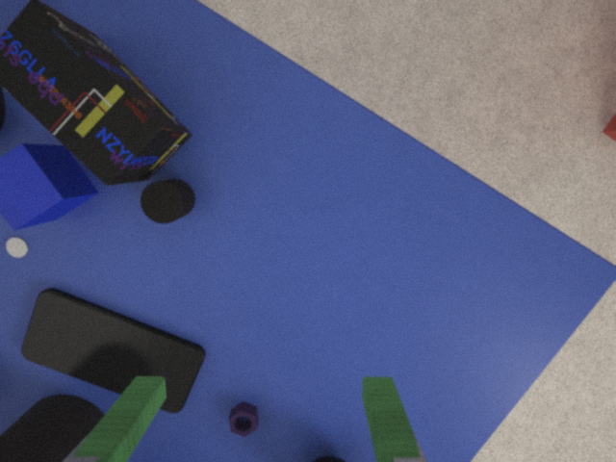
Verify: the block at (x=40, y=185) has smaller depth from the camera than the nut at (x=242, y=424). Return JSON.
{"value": true}
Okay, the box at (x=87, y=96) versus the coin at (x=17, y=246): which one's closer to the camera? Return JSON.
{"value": "box"}
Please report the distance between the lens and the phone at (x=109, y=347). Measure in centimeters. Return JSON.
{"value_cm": 32.4}
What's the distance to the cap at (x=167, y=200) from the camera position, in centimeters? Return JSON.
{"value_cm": 27.3}
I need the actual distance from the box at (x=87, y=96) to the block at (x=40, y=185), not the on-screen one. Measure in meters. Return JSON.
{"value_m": 0.081}
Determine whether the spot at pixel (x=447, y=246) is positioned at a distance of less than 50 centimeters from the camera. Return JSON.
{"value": true}
